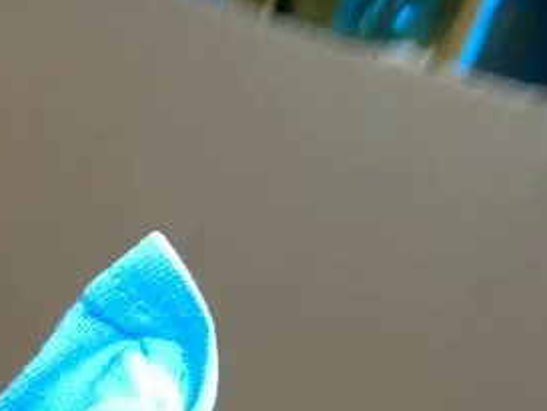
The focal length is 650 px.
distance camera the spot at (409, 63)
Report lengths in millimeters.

617 millimeters.

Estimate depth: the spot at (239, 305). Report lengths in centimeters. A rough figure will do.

71 centimeters.

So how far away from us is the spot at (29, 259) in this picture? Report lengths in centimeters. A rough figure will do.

70 centimeters.

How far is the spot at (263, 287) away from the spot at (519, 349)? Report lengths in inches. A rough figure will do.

11 inches.

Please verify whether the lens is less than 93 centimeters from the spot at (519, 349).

Yes.

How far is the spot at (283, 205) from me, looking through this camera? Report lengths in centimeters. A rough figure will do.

67 centimeters.

